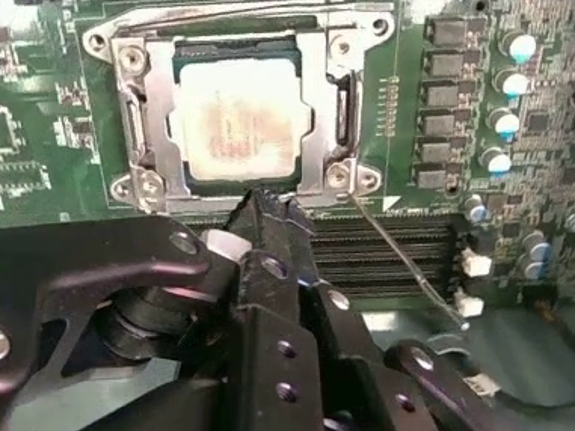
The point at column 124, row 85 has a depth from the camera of 204 mm.
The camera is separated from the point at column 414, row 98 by 217 mm.
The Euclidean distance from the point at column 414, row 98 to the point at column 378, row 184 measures 34 mm.
